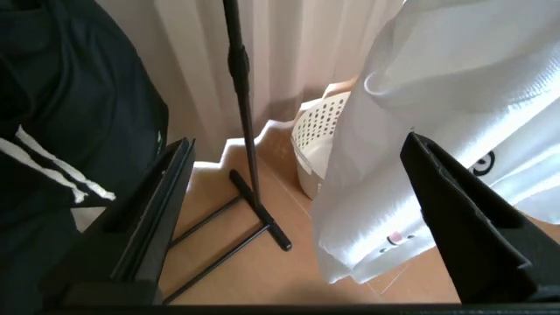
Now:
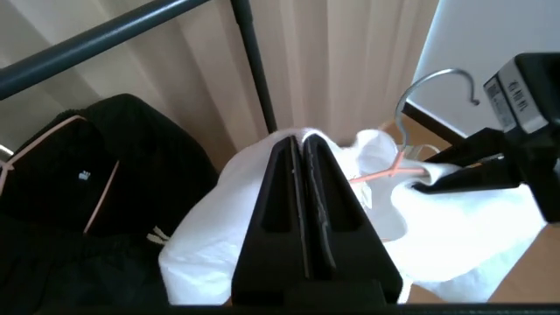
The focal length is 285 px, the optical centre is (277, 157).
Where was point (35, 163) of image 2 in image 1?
out of view
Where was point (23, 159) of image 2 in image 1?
out of view
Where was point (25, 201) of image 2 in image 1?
out of view
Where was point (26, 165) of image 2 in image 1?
out of view
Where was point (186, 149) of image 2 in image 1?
[98, 32]
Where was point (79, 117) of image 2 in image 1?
out of view
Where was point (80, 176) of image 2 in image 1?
out of view
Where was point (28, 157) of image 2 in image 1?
out of view
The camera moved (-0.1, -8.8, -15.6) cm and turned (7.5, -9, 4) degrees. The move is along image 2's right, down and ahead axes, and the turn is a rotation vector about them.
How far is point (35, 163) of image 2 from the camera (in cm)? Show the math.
Same point in image 1: out of view, so can't triangulate
Depth by eye ≈ 34.6 cm
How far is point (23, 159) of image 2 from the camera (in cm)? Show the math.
Same point in image 1: out of view, so can't triangulate
Depth by eye ≈ 33.0 cm
